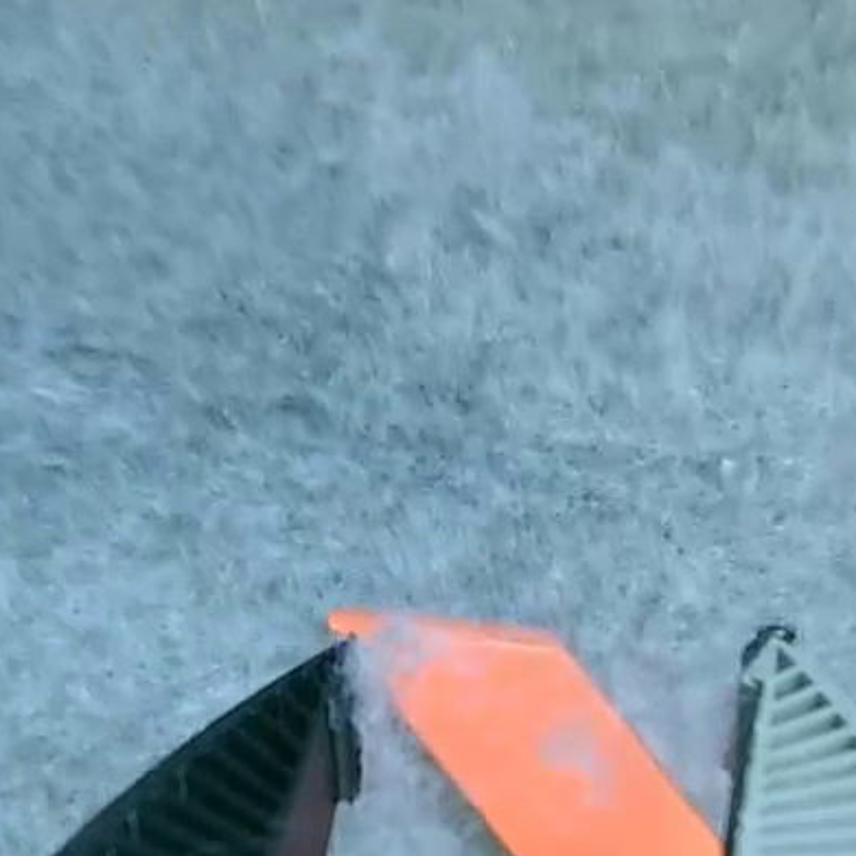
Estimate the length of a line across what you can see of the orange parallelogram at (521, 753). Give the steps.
True size ≈ 2.5 cm
Opposite edges: (466, 798), (599, 691)
Size in pixels = √((599 - 466)² + (798 - 691)²) = 171 px
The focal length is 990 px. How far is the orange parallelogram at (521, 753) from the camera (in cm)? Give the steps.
Distance from the camera = focal length · true size / size in pixels = 990 · 2.5 / 171 = 14.5 cm
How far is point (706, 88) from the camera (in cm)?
14.2
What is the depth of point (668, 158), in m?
0.143
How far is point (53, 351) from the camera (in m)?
0.147
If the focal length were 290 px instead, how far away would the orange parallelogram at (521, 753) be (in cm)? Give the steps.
Distance from the camera = focal length · true size / size in pixels = 290 · 2.5 / 171 = 4.2 cm
